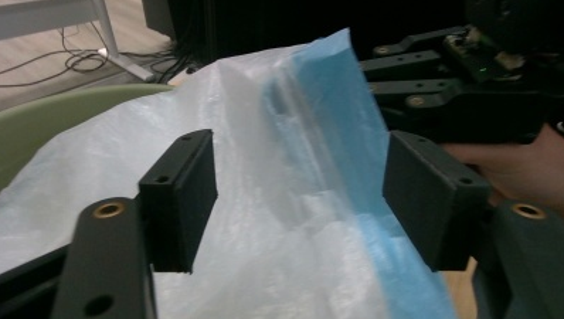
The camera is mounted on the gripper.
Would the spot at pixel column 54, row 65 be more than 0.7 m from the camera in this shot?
Yes.
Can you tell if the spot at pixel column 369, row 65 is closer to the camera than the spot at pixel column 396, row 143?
No.
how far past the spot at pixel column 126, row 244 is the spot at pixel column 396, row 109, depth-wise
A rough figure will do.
0.09 m.
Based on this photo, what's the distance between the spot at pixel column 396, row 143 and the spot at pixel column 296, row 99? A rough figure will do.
0.07 m.
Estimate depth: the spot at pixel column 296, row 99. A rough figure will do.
0.16 m.
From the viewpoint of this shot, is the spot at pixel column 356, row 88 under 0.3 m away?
Yes.
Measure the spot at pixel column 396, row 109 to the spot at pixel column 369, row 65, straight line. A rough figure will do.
0.04 m.
